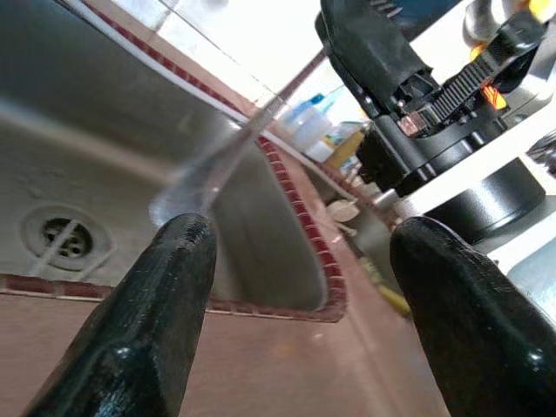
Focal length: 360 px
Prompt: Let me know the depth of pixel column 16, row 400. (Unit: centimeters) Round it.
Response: 11

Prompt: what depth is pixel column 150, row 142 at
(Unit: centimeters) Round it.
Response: 48

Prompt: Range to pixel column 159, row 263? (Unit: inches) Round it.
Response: 3

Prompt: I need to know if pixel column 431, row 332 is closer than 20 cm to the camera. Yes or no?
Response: yes

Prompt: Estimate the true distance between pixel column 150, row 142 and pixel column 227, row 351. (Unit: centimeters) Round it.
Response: 37

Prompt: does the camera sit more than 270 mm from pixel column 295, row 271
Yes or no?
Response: yes

